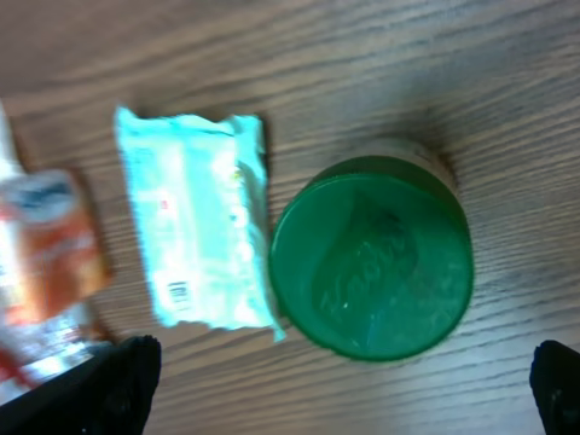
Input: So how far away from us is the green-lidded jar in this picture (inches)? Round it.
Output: 5 inches
